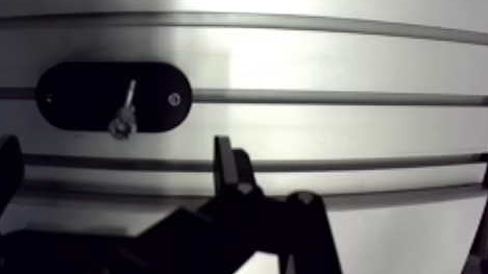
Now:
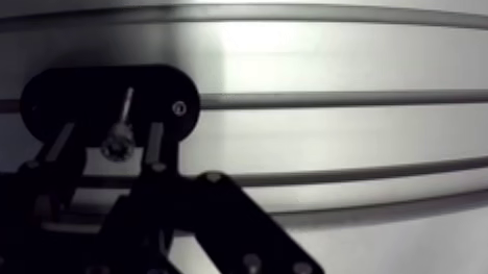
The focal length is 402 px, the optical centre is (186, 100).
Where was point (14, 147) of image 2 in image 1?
[25, 131]
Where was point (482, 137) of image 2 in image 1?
[446, 137]
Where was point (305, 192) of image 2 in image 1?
[283, 179]
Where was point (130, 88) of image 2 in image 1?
[133, 80]
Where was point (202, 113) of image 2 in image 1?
[194, 104]
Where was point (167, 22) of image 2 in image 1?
[168, 26]
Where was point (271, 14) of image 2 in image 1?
[257, 22]
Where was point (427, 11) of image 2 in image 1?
[395, 24]
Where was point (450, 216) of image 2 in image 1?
[416, 208]
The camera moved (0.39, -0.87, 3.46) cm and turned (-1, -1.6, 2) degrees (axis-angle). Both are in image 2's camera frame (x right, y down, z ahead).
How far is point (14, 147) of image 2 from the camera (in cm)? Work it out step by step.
Same point in image 1: (25, 131)
Lens distortion: too large to triangulate
Depth ~ 23.6 cm
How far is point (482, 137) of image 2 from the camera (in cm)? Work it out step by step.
Same point in image 1: (446, 137)
Lens distortion: too large to triangulate
Depth ~ 22.3 cm
